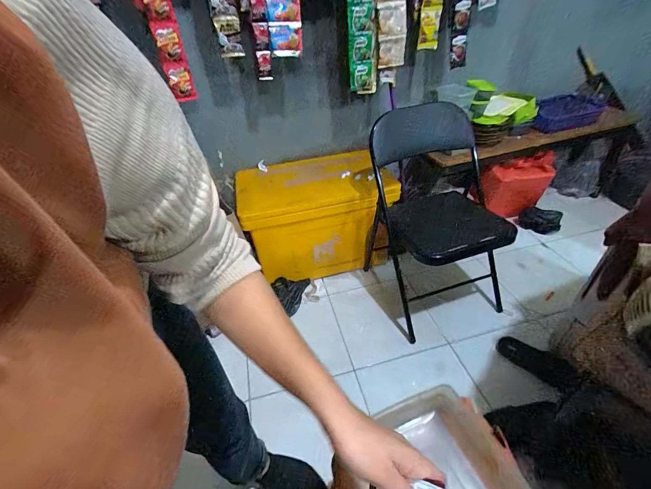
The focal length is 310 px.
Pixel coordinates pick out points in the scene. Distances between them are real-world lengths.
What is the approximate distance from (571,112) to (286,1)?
1.491 metres

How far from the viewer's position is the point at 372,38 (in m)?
1.214

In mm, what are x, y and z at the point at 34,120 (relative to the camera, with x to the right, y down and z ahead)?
(-121, -51, 128)

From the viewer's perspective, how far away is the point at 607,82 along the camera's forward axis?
1632mm

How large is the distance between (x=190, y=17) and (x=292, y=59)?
395mm

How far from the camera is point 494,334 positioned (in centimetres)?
125.2

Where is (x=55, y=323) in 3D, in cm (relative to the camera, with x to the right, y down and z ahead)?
(-14.8, 4.3, 17.0)

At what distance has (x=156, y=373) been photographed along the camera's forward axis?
26.5 cm

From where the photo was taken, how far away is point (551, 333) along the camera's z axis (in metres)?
1.160

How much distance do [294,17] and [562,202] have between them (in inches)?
75.40

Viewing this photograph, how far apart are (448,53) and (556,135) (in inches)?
28.96

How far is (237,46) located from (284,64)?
0.188m

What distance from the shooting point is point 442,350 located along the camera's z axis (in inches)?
48.48

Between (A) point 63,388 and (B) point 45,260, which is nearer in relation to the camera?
(B) point 45,260

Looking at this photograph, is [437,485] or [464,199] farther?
[464,199]

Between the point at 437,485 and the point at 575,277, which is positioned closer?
the point at 437,485

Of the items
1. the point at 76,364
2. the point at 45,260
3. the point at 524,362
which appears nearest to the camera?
the point at 45,260

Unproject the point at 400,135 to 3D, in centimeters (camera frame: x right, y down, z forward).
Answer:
(30.2, -44.0, 124.6)

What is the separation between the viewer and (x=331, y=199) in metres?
1.318

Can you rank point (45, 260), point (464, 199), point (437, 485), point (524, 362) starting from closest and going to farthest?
1. point (45, 260)
2. point (437, 485)
3. point (524, 362)
4. point (464, 199)

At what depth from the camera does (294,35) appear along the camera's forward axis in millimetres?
1155

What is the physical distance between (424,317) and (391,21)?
1.212 m

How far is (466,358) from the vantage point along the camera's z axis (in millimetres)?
1197
